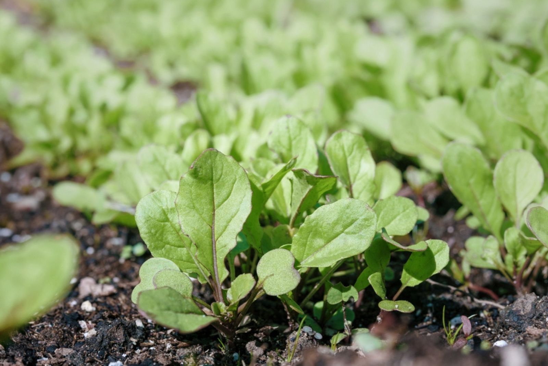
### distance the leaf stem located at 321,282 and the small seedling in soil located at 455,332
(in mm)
50 mm

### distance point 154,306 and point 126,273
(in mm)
99 mm

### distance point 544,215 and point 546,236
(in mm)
7 mm

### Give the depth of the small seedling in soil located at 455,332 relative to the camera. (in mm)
261 mm

